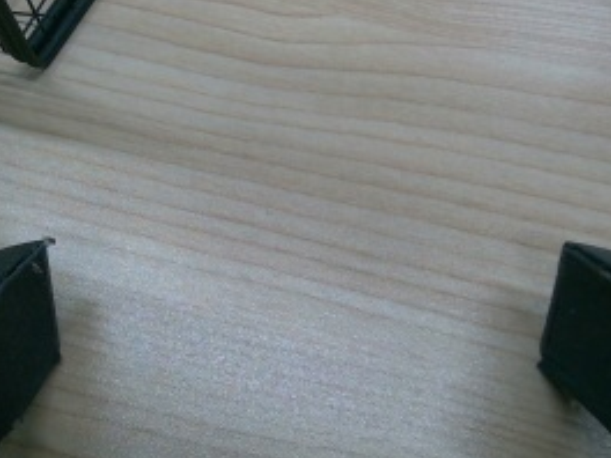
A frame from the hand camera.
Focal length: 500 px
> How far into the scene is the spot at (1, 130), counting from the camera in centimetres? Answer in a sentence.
It's 11.3 centimetres away.
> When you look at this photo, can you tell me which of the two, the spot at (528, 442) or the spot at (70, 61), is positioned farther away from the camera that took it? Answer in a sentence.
I think the spot at (70, 61).
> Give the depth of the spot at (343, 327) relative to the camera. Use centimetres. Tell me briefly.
Close to 10.0 centimetres.
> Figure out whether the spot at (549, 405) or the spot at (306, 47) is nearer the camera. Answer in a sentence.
It looks like the spot at (549, 405) is nearer.
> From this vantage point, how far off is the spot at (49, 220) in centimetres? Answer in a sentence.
Its depth is about 10.4 centimetres.
